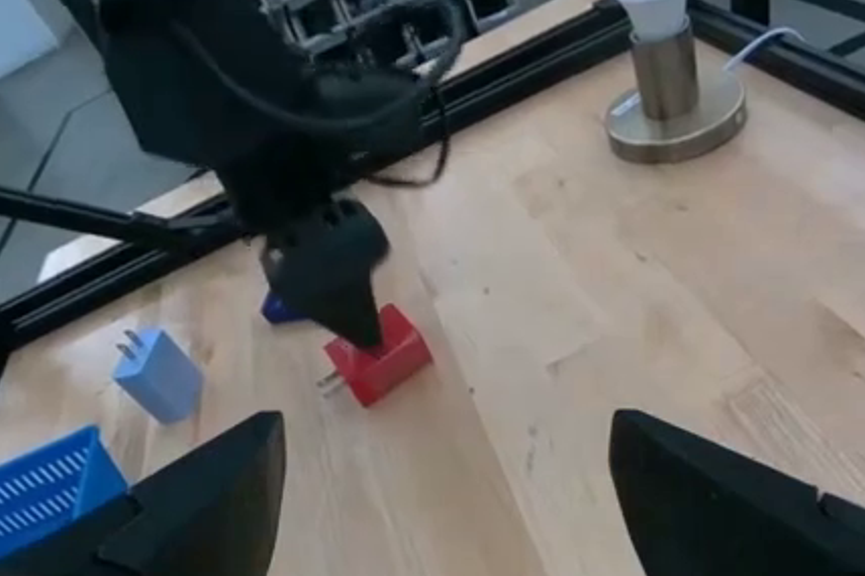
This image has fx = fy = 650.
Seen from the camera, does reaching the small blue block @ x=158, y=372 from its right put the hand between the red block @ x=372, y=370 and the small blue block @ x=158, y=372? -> yes
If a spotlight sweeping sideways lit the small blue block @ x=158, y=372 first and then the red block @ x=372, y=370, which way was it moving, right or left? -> right
